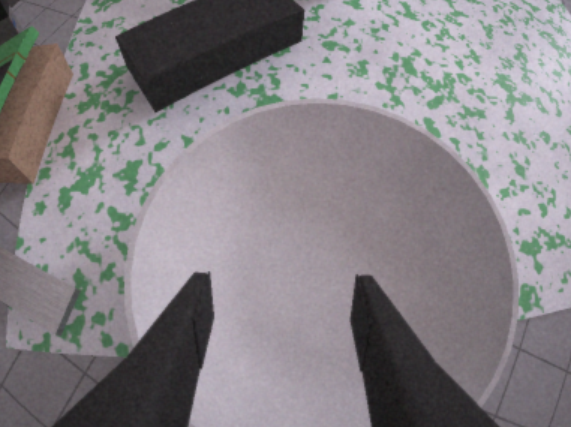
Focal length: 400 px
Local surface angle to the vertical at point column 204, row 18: 90°
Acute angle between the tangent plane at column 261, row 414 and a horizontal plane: 37°
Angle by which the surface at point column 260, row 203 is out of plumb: 66°
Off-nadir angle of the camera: 23°
